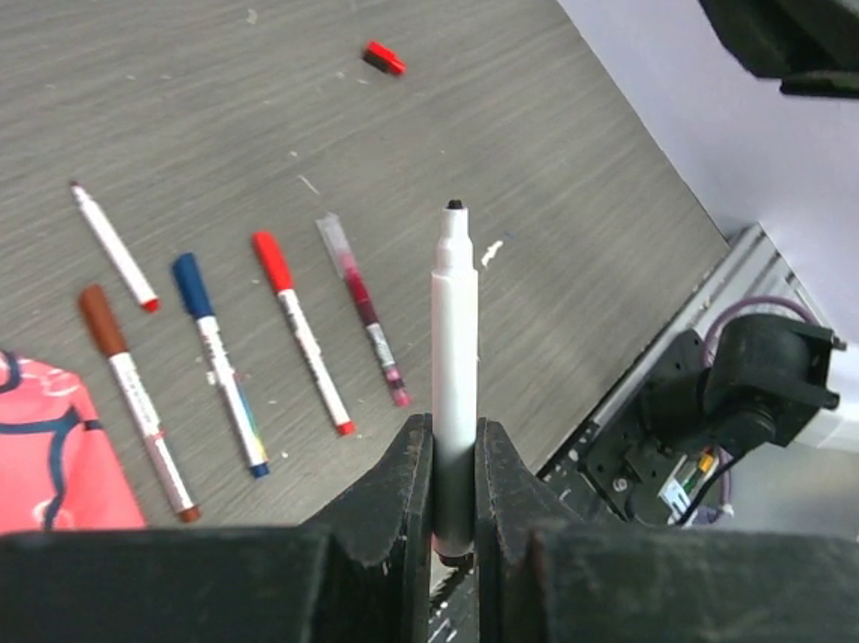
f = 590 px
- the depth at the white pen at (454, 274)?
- That's 11.0 centimetres.
